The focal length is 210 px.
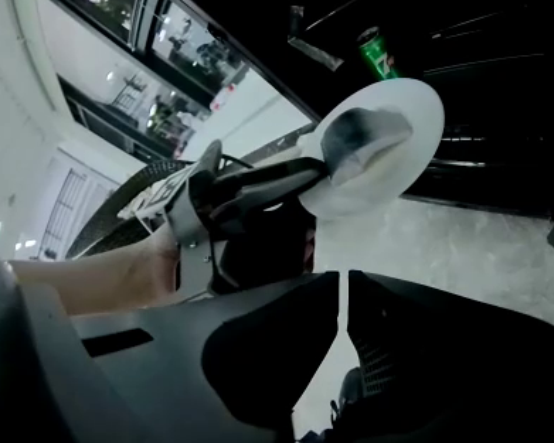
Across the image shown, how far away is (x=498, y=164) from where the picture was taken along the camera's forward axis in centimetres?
20.8

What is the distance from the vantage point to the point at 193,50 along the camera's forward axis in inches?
41.28

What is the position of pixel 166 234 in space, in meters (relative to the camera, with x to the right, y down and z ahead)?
(-0.094, 0.013, 0.187)

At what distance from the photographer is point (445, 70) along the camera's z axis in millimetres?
212

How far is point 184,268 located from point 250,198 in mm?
72

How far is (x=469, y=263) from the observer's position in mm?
324

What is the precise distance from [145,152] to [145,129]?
58.5cm

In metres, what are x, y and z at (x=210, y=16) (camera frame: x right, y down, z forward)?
(-0.094, -0.221, 0.181)

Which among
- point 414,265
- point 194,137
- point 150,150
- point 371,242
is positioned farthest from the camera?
point 150,150

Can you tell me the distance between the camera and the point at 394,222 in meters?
0.492

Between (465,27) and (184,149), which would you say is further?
(184,149)

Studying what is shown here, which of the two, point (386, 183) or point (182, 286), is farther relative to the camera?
point (182, 286)

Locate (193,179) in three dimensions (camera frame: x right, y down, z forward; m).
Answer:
(-0.076, -0.035, 0.194)

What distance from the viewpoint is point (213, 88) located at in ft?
4.314

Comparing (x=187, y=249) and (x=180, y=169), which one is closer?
(x=187, y=249)

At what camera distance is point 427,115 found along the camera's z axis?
0.110m

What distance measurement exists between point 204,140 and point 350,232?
123.7cm

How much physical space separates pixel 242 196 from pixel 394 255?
0.436 metres

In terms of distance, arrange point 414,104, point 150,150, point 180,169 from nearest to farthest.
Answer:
point 414,104 → point 180,169 → point 150,150

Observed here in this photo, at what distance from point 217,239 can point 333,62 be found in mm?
254

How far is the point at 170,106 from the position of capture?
172.5 cm

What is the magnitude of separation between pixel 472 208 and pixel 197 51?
59.68 inches

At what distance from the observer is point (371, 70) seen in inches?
10.22
